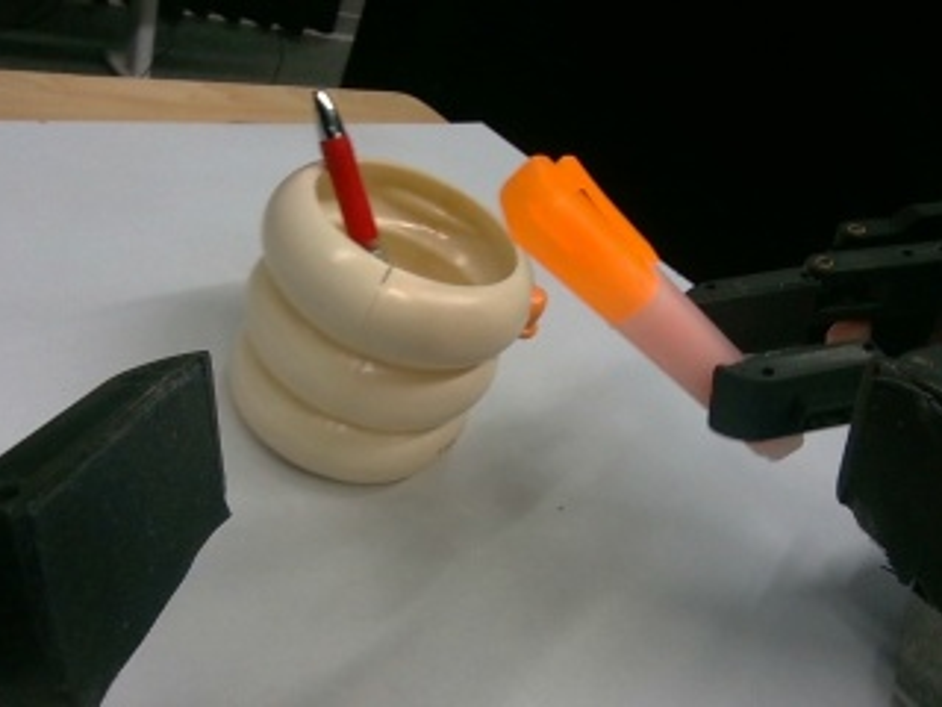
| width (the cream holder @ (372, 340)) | 9.4 centimeters |
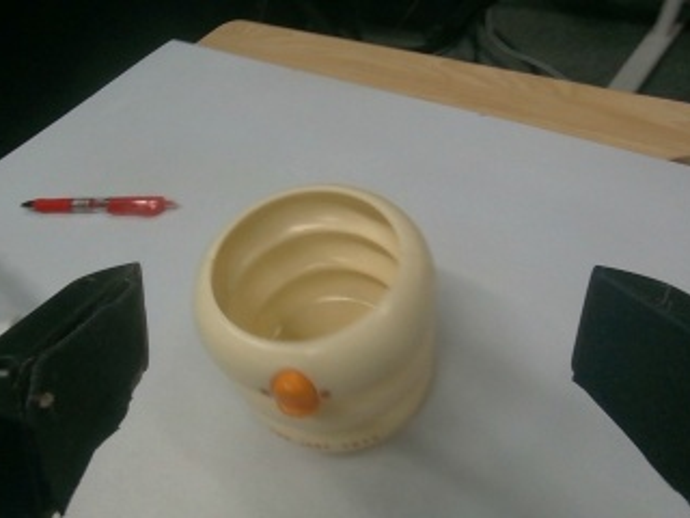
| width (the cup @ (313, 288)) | 9.2 centimeters |
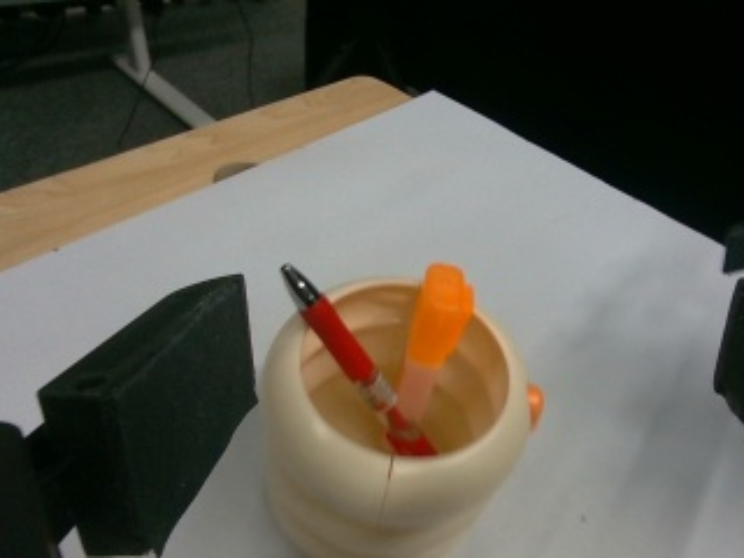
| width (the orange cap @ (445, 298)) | 2.0 centimeters |
